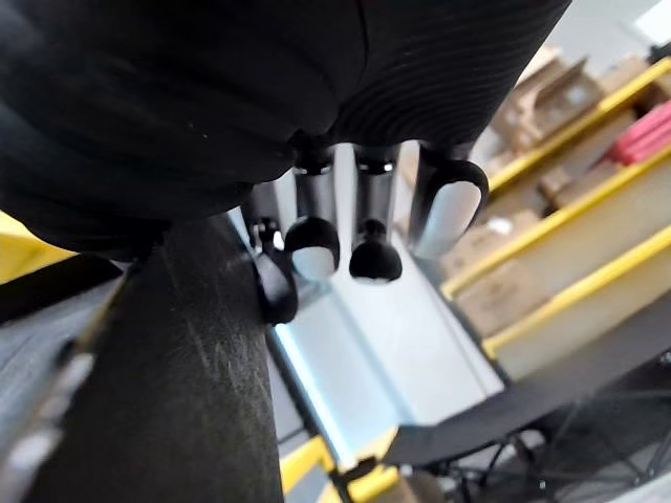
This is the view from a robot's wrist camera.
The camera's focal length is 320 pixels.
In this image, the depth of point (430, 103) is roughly 7.6cm.
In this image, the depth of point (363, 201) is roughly 12.7cm.
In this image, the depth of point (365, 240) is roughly 13.1cm.
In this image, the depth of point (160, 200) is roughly 6.4cm.
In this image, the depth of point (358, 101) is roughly 7.5cm.
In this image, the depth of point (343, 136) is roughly 8.8cm.
